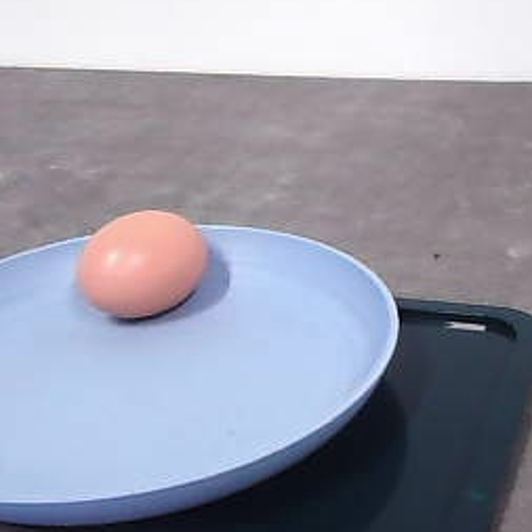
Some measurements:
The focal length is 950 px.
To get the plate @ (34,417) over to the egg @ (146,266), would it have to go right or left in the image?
right
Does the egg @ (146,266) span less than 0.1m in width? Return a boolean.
True
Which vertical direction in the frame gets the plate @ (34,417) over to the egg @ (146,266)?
up
